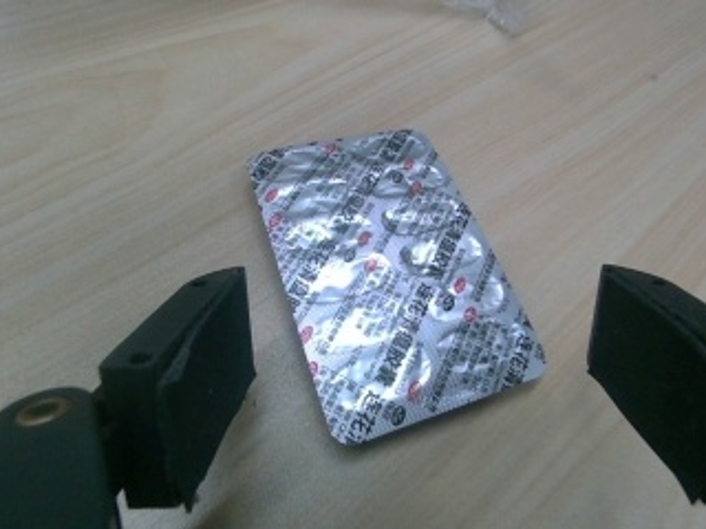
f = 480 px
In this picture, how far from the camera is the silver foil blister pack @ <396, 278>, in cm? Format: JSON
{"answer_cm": 12.0}
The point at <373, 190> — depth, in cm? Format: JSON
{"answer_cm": 13.5}
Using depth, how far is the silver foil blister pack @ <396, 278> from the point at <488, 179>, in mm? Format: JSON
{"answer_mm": 59}
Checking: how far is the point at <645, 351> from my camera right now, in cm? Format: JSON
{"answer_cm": 7.9}
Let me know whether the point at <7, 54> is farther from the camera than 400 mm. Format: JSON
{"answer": false}
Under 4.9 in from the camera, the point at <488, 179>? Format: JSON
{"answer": false}
